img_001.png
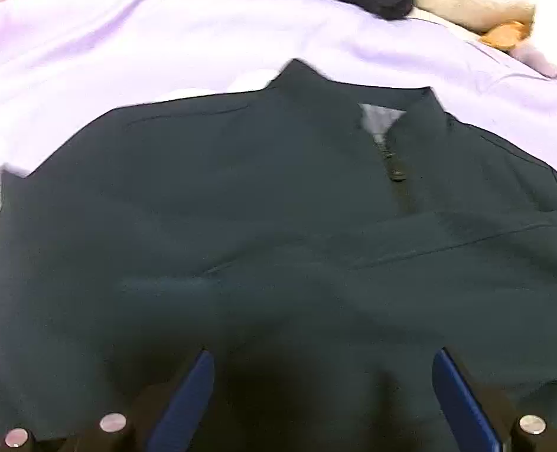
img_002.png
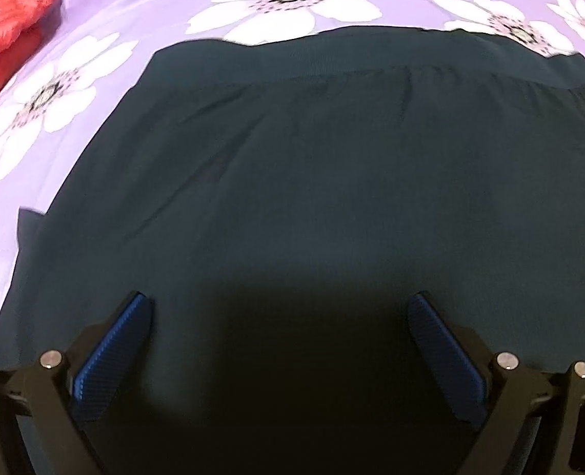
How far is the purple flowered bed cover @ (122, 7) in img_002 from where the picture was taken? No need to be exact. 35 cm
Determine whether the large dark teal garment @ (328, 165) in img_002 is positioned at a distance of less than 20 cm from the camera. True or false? True
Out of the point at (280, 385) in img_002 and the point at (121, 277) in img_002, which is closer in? The point at (280, 385) in img_002
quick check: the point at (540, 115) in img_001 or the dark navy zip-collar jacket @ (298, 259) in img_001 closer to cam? The dark navy zip-collar jacket @ (298, 259) in img_001
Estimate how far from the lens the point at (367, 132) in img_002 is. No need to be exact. 14 cm
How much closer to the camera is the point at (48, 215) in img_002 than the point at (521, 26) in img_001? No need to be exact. 31 cm
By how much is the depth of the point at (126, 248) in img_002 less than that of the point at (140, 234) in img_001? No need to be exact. 6 cm
